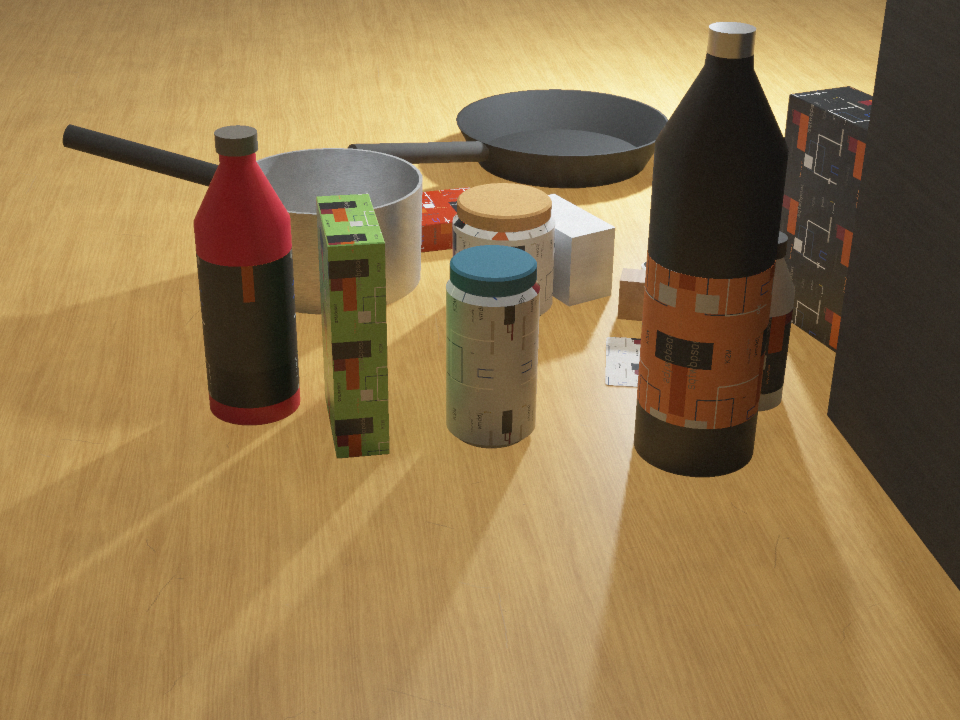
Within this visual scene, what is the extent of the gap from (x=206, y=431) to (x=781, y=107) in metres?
1.006

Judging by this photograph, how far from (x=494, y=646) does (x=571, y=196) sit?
0.749 m

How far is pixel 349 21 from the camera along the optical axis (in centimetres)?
214.2

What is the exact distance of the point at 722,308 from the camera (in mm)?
942

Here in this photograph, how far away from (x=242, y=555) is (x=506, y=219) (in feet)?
1.296

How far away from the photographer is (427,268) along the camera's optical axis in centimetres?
132.4

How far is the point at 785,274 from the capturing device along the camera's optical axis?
1050 millimetres

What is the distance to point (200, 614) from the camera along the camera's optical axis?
85.9 cm

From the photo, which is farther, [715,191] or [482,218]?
[482,218]

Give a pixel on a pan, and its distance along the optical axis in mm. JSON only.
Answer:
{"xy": [547, 133], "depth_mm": 1667}

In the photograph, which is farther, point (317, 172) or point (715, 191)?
point (317, 172)

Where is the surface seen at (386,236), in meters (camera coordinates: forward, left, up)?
(1.220, 0.081, 0.107)

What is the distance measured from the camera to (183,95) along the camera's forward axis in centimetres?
179.9

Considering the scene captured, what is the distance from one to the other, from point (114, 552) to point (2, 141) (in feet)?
2.857

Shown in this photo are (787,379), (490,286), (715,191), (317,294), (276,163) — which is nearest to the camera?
(715,191)

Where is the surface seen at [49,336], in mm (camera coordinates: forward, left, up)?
(1190, 364, 20)

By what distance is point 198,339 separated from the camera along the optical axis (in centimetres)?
118.8

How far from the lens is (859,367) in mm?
1019
